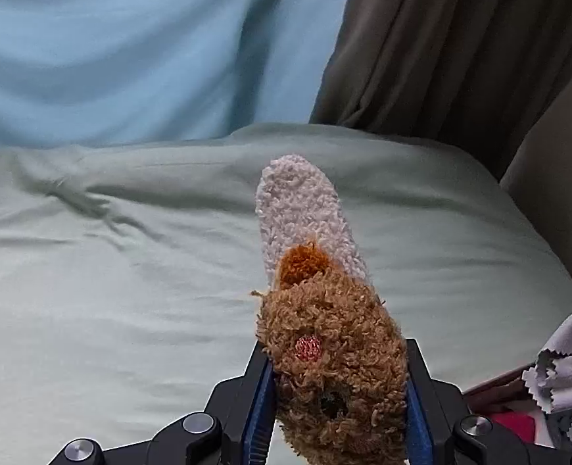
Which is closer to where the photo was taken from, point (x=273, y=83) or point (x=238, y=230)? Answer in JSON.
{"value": "point (x=238, y=230)"}

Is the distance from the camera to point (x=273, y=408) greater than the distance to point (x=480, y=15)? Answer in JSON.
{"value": false}

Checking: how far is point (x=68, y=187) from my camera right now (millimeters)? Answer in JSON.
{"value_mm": 520}

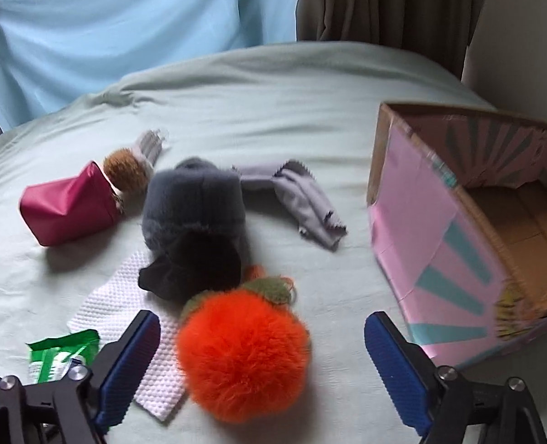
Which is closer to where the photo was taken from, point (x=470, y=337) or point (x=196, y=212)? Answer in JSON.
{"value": "point (x=470, y=337)"}

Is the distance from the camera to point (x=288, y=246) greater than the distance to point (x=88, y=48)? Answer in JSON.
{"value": false}

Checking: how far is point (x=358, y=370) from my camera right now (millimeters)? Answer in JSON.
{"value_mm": 155}

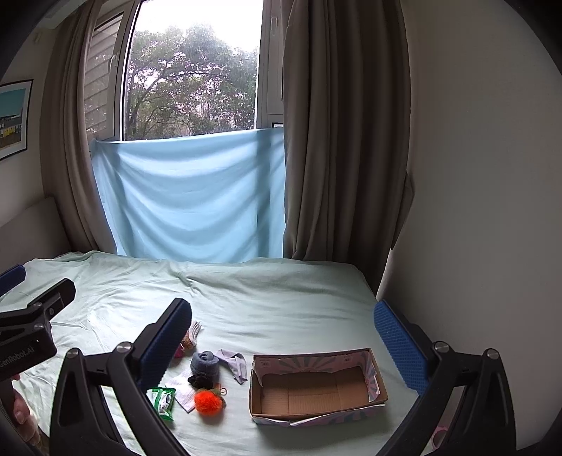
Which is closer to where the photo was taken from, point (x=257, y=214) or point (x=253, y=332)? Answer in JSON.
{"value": "point (x=253, y=332)"}

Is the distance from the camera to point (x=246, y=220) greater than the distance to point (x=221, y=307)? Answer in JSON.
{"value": true}

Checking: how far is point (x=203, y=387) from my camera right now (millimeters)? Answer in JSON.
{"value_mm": 450}

